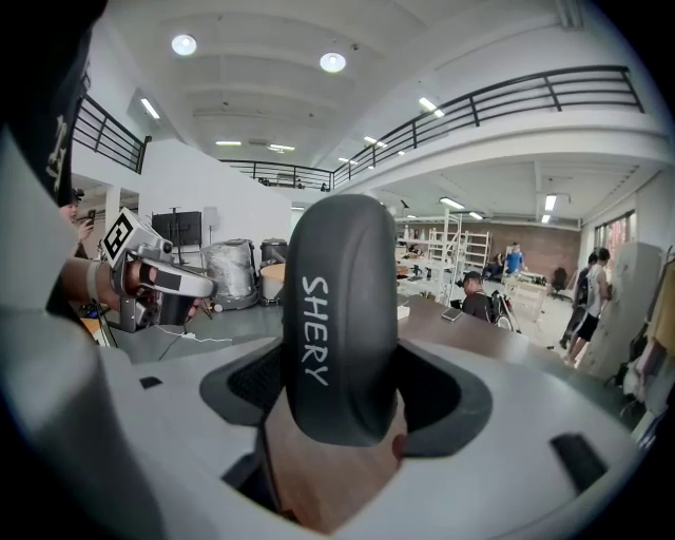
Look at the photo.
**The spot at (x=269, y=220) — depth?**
3.644 metres

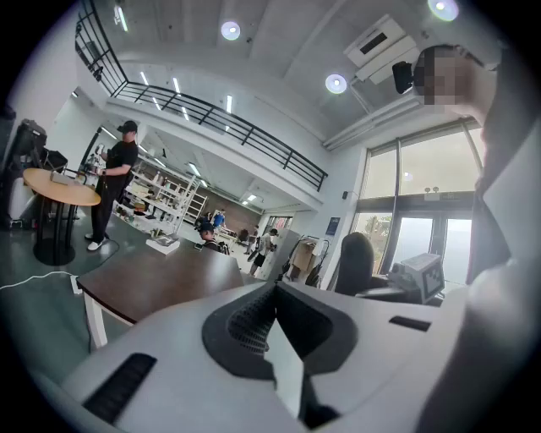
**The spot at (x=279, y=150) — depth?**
3.231 metres

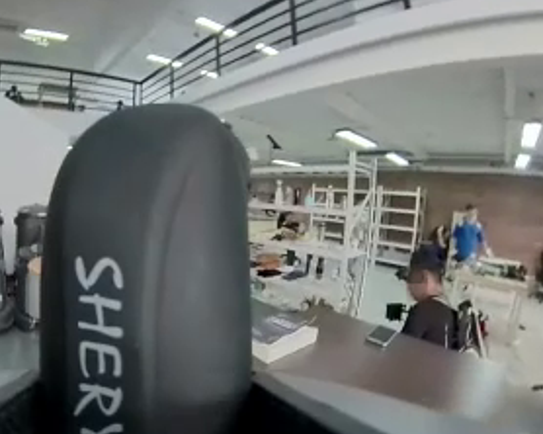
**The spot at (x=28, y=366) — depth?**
1.421 metres

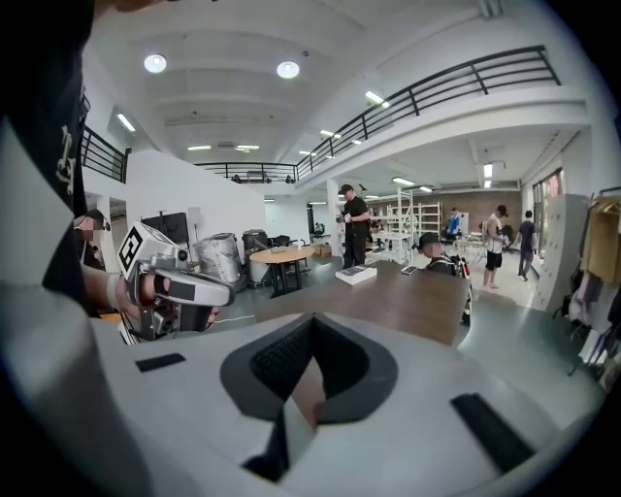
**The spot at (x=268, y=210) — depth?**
5.656 metres

